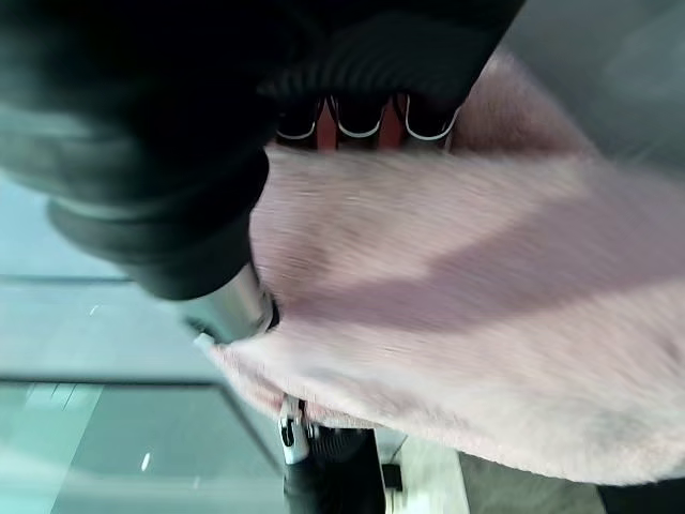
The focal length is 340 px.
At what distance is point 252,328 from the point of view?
110mm

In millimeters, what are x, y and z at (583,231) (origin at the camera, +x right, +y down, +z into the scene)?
(90, -14, 119)

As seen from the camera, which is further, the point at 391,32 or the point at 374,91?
the point at 374,91

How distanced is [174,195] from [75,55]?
22 millimetres

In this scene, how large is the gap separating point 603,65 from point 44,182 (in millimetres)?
181

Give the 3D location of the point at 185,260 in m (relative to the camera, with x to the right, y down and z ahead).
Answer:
(-0.028, -0.002, 0.069)

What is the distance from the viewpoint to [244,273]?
0.098 m

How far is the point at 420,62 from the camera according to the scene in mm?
68

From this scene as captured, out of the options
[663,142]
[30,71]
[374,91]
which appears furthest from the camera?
[663,142]

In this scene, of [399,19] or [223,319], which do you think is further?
[223,319]

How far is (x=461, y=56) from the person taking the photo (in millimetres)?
67

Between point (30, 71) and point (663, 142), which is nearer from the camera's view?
point (30, 71)

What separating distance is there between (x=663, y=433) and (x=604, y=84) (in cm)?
15.1

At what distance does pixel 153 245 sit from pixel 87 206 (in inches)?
0.46

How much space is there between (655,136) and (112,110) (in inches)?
7.89

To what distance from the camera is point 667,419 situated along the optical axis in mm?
136

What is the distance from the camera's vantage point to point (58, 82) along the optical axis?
0.136 feet

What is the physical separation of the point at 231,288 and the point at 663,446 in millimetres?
207

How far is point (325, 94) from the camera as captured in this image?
0.083m

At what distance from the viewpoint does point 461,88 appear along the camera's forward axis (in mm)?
82

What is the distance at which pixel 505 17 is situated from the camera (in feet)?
0.215

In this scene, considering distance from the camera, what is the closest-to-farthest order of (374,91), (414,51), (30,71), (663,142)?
1. (30,71)
2. (414,51)
3. (374,91)
4. (663,142)

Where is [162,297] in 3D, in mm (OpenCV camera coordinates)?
(-38, 6, 78)
